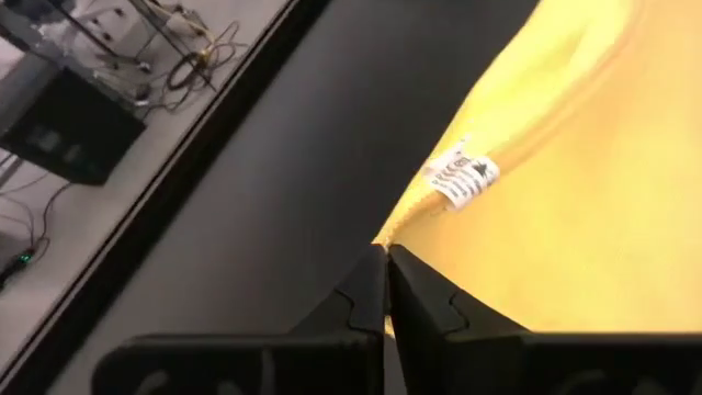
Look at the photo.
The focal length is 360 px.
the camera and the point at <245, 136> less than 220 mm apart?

No.

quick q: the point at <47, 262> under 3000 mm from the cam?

Yes.

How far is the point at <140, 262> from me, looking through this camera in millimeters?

293

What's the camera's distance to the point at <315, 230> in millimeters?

238

